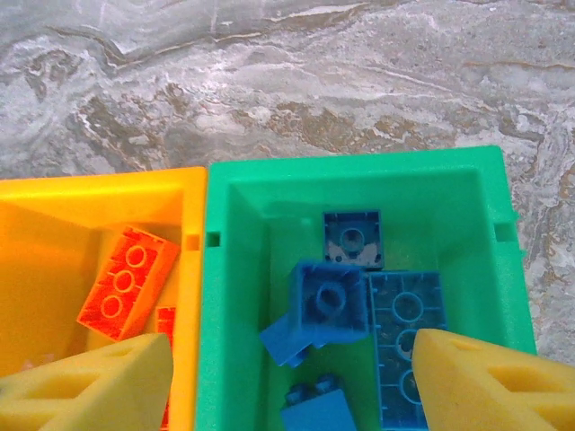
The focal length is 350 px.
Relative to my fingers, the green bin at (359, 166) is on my right.
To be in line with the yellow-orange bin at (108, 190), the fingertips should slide 8.5 centimetres left.
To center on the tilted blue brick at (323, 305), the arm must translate right.
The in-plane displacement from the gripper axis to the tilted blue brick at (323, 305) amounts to 1.5 centimetres right and 3.3 centimetres down.
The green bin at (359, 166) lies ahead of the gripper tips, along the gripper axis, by 6.8 centimetres.
